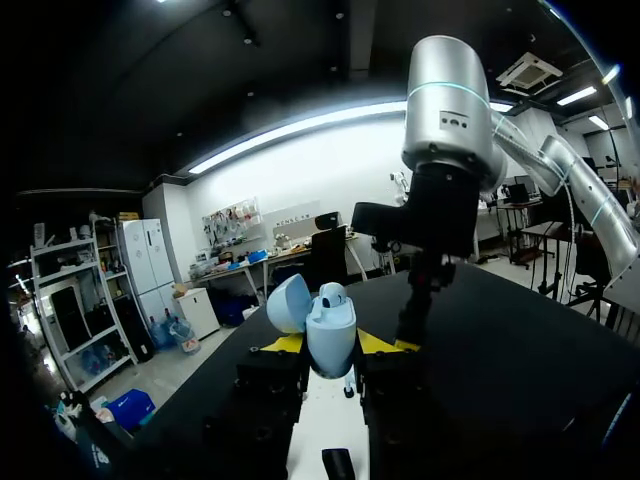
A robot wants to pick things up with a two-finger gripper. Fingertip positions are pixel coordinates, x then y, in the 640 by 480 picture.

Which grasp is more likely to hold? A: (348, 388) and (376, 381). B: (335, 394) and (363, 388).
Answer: B

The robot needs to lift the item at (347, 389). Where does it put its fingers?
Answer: [[336, 391], [362, 387]]

